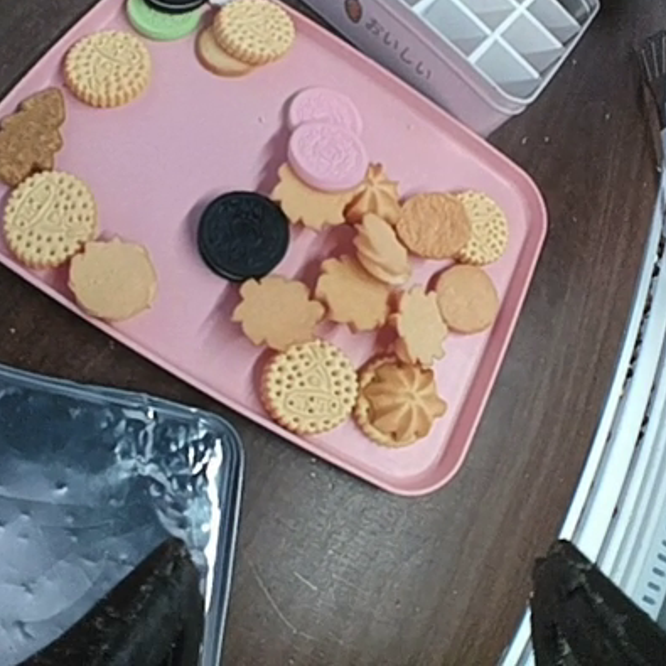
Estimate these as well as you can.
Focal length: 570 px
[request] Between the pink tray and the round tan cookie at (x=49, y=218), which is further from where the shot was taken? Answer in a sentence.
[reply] That's the pink tray.
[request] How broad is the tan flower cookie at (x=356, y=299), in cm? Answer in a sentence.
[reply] It's about 4.0 cm across.
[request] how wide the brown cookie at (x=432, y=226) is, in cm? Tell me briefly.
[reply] roughly 4.1 cm
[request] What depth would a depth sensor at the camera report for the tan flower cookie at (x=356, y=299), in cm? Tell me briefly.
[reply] 28.5 cm, roughly.
